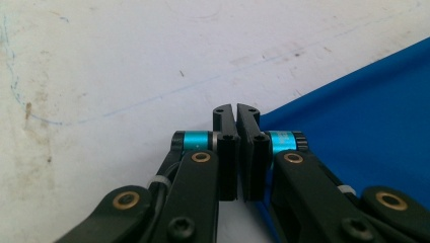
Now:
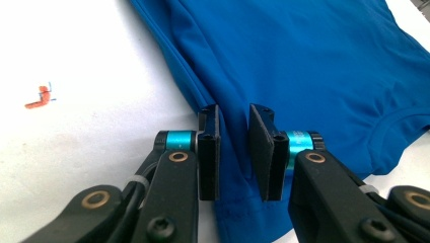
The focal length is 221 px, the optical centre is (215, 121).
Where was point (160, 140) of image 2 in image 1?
on the gripper
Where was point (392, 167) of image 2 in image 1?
out of view
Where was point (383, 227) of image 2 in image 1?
on the gripper
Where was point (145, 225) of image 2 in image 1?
on the gripper
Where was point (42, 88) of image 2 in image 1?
out of view
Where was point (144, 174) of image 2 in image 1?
on the gripper
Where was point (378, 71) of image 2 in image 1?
out of view
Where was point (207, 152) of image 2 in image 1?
on the gripper
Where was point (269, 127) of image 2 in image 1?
on the gripper
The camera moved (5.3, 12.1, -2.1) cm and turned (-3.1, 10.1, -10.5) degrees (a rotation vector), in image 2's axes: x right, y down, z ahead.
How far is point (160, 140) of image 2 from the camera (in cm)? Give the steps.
Match in image 1: it moves with the camera, so can't triangulate
Depth by eye ≈ 8.1 cm
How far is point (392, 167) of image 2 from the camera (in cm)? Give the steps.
Match in image 1: out of view, so can't triangulate
Depth by eye ≈ 17.6 cm
